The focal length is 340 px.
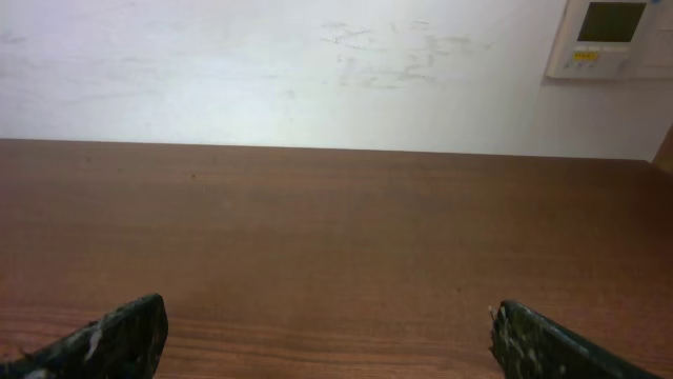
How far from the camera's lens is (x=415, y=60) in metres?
0.55

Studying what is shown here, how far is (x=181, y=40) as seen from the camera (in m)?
0.55

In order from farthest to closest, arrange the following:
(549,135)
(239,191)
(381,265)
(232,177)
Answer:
1. (549,135)
2. (232,177)
3. (239,191)
4. (381,265)

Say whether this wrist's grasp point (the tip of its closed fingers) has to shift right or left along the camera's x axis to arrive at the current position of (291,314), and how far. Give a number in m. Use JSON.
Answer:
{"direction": "left", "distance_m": 0.037}

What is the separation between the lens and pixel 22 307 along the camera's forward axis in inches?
11.89

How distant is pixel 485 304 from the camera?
317 millimetres

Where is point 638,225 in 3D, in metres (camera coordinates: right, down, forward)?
(0.393, 0.047, 0.436)

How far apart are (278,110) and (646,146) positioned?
658 millimetres

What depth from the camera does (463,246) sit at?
1.279 ft

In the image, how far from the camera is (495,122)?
1.949 ft

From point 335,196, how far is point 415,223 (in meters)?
0.12

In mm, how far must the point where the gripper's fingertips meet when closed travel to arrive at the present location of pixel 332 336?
208

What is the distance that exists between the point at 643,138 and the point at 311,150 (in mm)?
587

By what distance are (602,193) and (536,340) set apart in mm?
561

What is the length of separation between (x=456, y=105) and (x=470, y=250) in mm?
293

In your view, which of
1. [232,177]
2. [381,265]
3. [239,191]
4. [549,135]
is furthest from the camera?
[549,135]

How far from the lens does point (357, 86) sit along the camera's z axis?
573 millimetres

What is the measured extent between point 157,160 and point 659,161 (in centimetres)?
87.2

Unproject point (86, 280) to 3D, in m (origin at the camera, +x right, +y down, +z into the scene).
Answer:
(-0.242, 0.089, 0.331)

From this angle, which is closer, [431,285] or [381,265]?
[431,285]

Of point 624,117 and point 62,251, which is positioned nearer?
point 62,251

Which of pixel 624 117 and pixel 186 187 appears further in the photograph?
pixel 624 117

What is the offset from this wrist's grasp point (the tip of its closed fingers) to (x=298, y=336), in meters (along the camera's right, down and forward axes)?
(-0.029, 0.087, 0.188)

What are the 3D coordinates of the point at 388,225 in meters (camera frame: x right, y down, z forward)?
(0.068, 0.045, 0.423)

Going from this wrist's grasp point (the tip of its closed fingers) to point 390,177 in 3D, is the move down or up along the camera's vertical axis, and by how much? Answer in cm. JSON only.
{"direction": "up", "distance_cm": 5.3}

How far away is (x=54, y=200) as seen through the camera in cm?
45.5

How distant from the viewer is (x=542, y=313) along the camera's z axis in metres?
0.31
